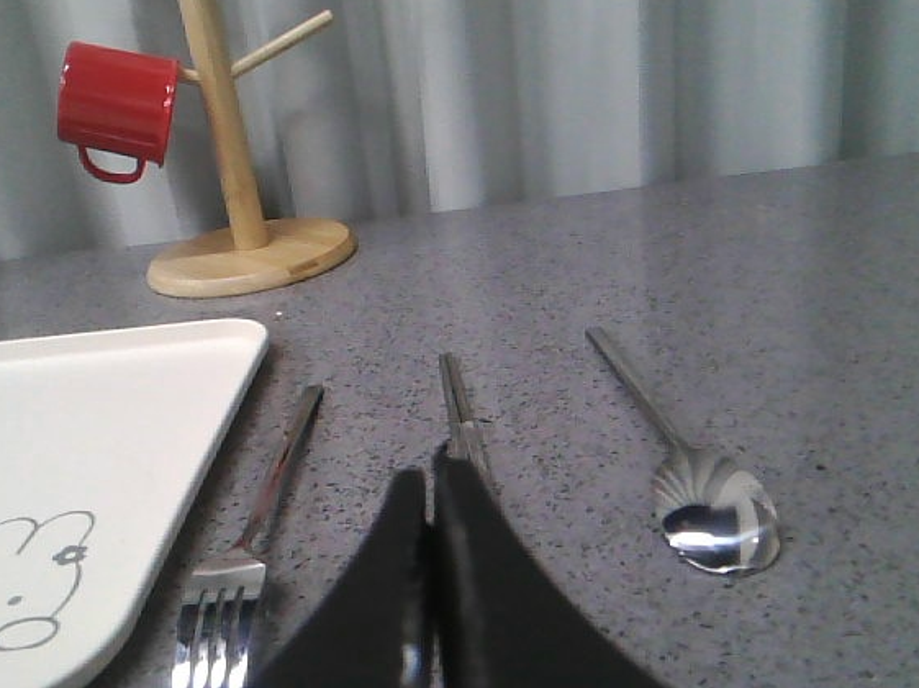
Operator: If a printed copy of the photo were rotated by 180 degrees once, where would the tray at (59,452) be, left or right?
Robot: right
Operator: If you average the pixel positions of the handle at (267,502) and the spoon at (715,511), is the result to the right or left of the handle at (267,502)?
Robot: right
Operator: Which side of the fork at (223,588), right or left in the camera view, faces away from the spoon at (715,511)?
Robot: left
